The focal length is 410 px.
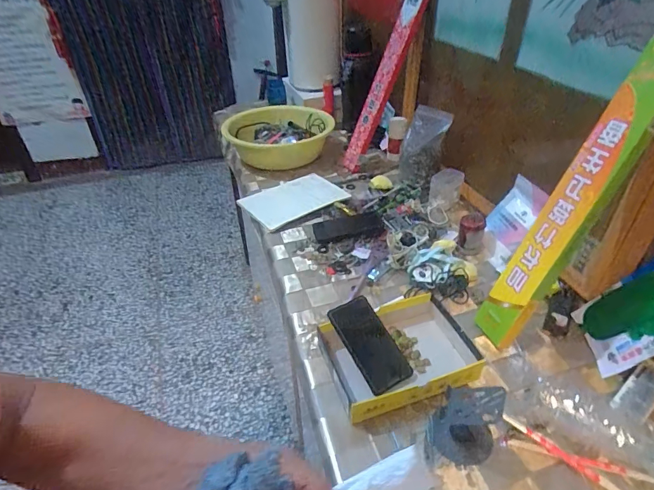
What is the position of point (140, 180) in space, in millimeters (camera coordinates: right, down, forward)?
(-1038, -358, 2292)

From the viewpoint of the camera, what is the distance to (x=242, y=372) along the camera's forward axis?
1474 mm

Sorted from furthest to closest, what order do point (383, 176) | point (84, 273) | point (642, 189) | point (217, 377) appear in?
point (84, 273) → point (217, 377) → point (383, 176) → point (642, 189)

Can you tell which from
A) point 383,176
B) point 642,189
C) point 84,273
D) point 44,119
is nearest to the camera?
point 642,189

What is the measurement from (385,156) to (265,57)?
1110mm

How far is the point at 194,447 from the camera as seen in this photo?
31.5cm

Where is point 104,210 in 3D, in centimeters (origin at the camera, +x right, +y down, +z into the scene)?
(-113.1, -17.5, 209.1)

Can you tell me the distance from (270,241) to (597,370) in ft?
2.183

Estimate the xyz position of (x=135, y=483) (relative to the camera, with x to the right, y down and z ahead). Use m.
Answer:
(-0.140, 0.174, 0.301)

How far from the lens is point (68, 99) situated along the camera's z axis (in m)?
2.067

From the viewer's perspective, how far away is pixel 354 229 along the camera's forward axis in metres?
0.947

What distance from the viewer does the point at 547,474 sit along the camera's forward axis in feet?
1.768

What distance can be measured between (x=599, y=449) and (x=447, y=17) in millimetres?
879

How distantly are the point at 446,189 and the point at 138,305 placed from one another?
129.7 cm

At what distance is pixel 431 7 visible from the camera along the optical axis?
96.6 centimetres

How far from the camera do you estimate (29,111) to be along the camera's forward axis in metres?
2.058

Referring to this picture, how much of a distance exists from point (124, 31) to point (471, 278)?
6.416 feet

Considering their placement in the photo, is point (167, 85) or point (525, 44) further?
point (167, 85)

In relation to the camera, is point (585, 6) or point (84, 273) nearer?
point (585, 6)

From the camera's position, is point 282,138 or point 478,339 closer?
point 478,339

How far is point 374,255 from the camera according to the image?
876 mm

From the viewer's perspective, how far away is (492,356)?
0.682m

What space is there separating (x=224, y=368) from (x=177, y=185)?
1218mm
